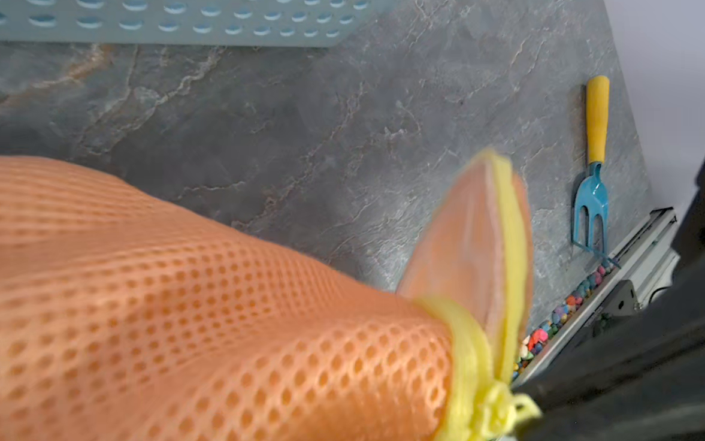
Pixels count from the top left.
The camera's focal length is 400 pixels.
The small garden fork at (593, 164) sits 43.6 cm from the camera.
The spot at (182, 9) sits 20.1 cm from the camera.
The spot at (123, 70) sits 22.2 cm from the camera.
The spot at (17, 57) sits 20.2 cm from the camera.
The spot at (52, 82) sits 20.7 cm from the camera.
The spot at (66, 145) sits 20.4 cm from the camera.
